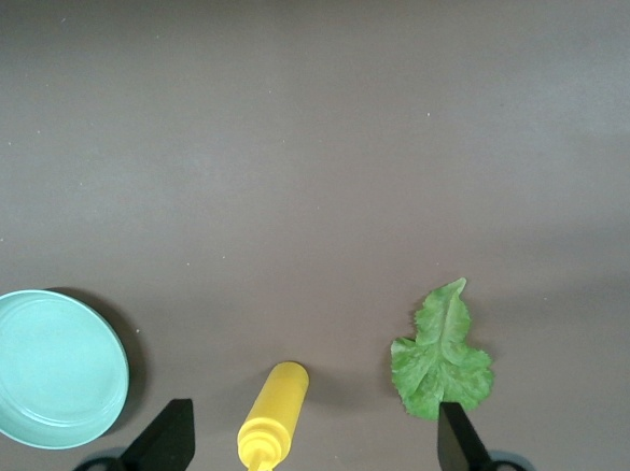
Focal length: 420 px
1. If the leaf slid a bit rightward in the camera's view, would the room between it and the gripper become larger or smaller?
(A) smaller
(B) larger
B
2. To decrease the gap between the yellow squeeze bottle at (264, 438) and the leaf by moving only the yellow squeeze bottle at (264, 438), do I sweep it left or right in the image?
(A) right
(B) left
A
